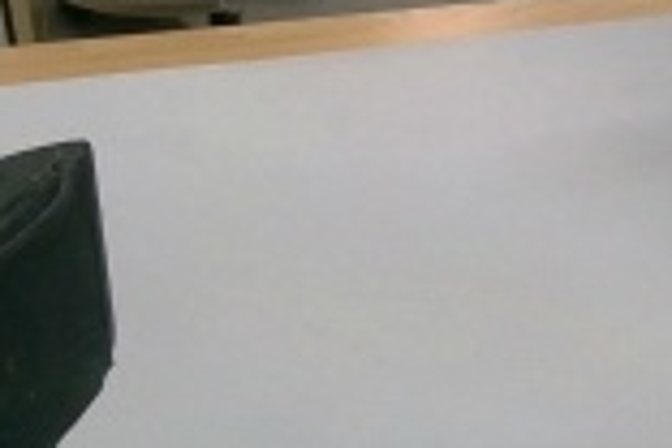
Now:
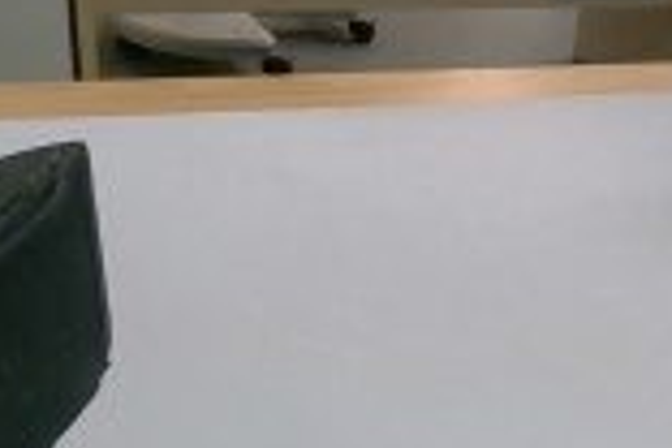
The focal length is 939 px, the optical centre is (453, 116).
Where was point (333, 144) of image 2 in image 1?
[240, 100]
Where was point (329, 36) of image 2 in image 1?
out of view
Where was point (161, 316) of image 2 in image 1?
hidden
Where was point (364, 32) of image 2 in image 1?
out of view
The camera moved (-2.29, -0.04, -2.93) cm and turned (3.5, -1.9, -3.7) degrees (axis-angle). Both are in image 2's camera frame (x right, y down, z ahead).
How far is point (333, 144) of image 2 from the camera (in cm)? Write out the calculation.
Same point in image 1: (240, 100)
Lens distortion: small
Corrected for the turn = (240, 100) rotated by (-3.5, 1.9, 3.7) degrees = (272, 145)
Parallax in x = 272 - 333 = -61 px
Pixels from centre = 272 - 453 = -181 px
Depth = (focal length · move right - pixels from centre · move ahead) / parallax = (939 · (-2.29) - (-181) · (-2.93)) / (-61) = (-2150.31 - 530.33) / (-61) = -2680.64 / (-61) = 43.9 cm
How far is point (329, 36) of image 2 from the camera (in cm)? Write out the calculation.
Same point in image 1: out of view, so can't triangulate
Estimated depth ≈ 231.4 cm
